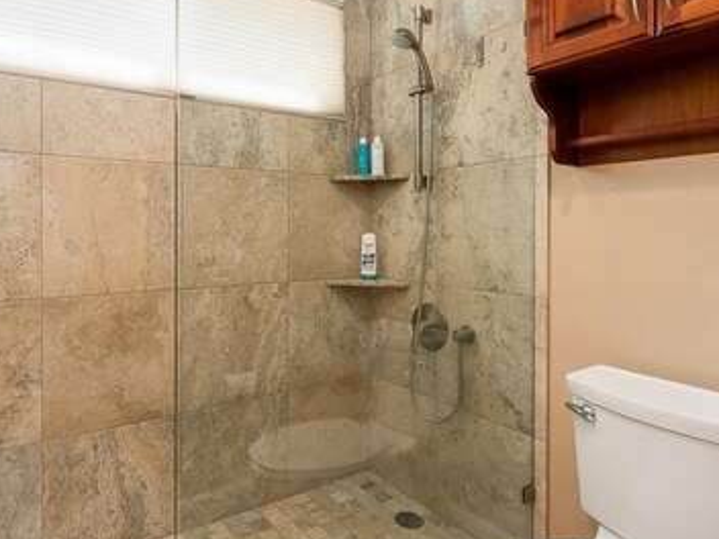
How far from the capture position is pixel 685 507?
1.22 meters

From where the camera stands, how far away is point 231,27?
1425 millimetres

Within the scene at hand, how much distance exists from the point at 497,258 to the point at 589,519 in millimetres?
812

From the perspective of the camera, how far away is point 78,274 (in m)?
1.62

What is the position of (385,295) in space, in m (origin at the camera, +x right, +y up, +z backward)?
(0.07, -0.08, -1.69)

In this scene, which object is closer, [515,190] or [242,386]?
[242,386]

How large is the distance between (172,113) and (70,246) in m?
0.60

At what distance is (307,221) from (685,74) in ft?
3.45

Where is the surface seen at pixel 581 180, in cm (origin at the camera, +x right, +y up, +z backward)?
(65, 27, -162)

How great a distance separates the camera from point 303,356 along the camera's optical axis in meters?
1.56

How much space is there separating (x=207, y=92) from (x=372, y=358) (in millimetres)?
948

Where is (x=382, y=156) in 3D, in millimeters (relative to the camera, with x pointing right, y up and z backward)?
(64, 380, -1689)

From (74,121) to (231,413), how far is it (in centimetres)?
110

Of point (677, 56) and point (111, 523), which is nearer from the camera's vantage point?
point (677, 56)

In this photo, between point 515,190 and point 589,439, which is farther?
point 515,190

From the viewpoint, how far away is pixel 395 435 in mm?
1672

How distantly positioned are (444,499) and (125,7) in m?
2.02

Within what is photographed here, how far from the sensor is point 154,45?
1.74 m

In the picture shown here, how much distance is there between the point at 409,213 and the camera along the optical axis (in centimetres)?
172

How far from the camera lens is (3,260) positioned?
1.49 m

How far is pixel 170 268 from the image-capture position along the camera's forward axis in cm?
182
